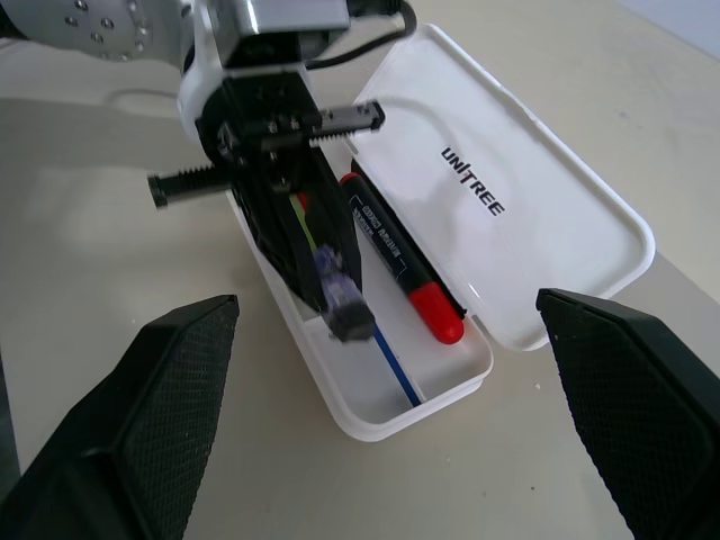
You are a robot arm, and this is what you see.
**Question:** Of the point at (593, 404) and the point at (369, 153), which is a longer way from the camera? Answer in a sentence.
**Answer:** Between the point at (593, 404) and the point at (369, 153), the one lying at greater depth is the point at (369, 153).

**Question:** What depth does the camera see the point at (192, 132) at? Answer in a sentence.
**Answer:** In camera coordinates, the point at (192, 132) has a depth of 20.5 centimeters.

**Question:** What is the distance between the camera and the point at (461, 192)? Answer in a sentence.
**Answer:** In this image, the depth of the point at (461, 192) is roughly 24.4 centimeters.

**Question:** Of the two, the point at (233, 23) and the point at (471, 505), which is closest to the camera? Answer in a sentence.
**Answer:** The nearer to the camera, of the point at (233, 23) and the point at (471, 505), is the point at (233, 23).

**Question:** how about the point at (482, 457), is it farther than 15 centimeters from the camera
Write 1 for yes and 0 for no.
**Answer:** 1

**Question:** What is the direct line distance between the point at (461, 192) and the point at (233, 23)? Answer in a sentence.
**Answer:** The segment joining the point at (461, 192) and the point at (233, 23) has a length of 14.7 centimeters.

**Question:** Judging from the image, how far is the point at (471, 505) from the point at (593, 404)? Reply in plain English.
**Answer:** Straight-line distance, the point at (471, 505) to the point at (593, 404): 13.9 centimeters.

